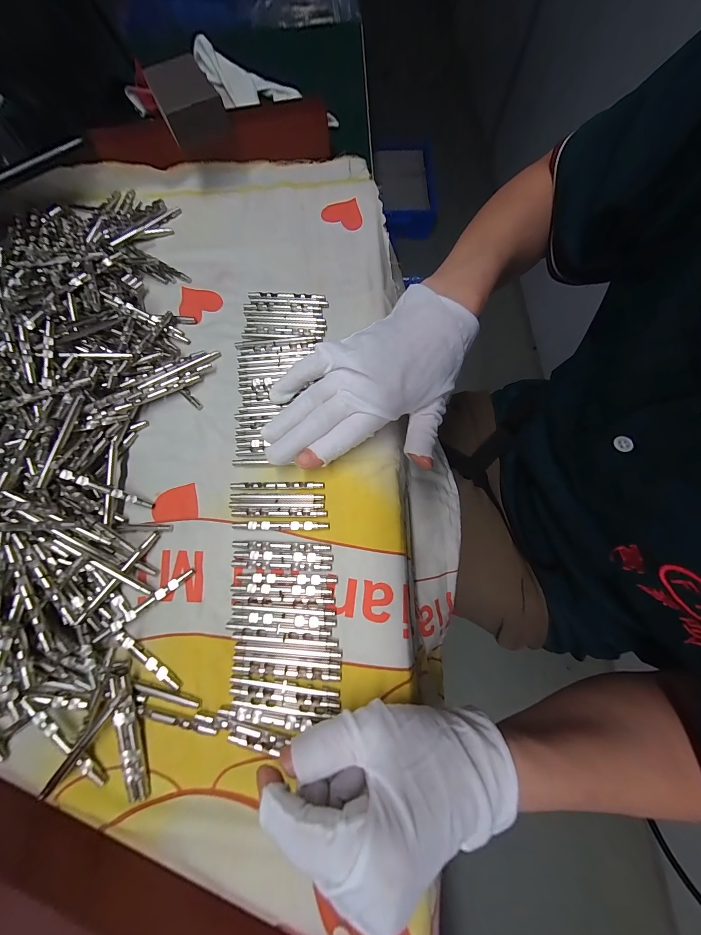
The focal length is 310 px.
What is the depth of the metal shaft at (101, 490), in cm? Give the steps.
Opposite edges: (58, 473), (153, 505)
True size ≈ 7.0 cm
Apparent size = √((153 - 58)² + (505 - 473)²) = 100 px
Depth = focal length × true size / apparent size = 310 × 7.0 / 100 = 21.7 cm
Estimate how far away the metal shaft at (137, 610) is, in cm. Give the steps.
Opposite edges: (94, 643), (194, 571)
True size ≈ 8.2 cm
Apparent size = √((194 - 94)² + (643 - 571)²) = 123 px
Depth = focal length × true size / apparent size = 310 × 8.2 / 123 = 20.7 cm
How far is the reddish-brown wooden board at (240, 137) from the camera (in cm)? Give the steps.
Opposite edges: (87, 140), (328, 128)
True size ≈ 24.1 cm
Apparent size = √((328 - 87)² + (140 - 128)²) = 241 px
Depth = focal length × true size / apparent size = 310 × 24.1 / 241 = 31.0 cm
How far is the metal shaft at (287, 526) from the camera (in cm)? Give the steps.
Opposite edges: (235, 526), (329, 525)
True size ≈ 6.6 cm
Apparent size = √((329 - 235)² + (526 - 525)²) = 94 px
Depth = focal length × true size / apparent size = 310 × 6.6 / 94 = 21.8 cm
